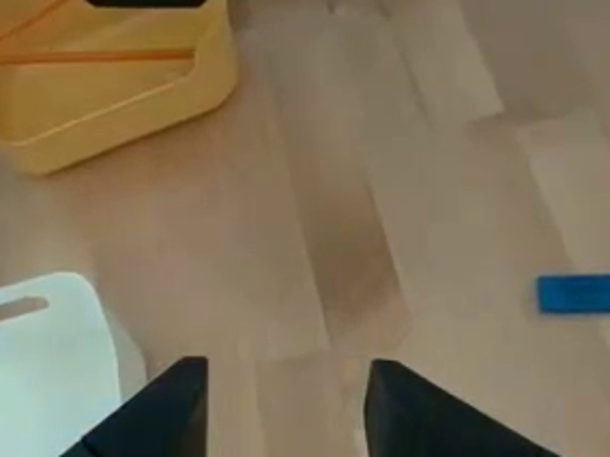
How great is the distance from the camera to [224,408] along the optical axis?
0.398 m

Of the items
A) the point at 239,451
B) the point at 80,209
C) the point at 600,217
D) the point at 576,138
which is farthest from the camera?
the point at 80,209

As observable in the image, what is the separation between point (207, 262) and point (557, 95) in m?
0.243

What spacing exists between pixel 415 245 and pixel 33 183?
282 millimetres

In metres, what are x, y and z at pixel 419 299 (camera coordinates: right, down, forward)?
(0.065, 0.042, 0.409)

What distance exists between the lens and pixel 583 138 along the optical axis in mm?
440

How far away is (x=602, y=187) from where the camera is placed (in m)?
0.423

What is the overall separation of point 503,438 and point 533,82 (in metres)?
0.420

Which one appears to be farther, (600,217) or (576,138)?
(576,138)

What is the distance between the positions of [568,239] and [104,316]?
262 mm

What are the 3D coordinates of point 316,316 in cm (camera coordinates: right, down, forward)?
(0.6, 5.3, 41.6)

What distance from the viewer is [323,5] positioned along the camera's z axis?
530 millimetres

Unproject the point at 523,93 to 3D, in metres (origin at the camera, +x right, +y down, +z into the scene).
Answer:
(0.136, -0.085, 0.463)

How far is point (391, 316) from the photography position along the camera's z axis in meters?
0.408

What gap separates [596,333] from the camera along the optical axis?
1.258 feet

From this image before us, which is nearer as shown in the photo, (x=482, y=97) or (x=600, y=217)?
(x=600, y=217)

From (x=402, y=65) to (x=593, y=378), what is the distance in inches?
9.35

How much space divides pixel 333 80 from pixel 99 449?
446 millimetres

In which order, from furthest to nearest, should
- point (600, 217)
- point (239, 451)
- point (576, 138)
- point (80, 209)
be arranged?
1. point (80, 209)
2. point (576, 138)
3. point (600, 217)
4. point (239, 451)

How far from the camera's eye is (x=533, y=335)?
15.29 inches

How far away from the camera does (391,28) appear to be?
0.508 metres

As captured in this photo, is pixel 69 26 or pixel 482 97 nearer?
pixel 482 97

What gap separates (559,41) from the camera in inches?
18.76
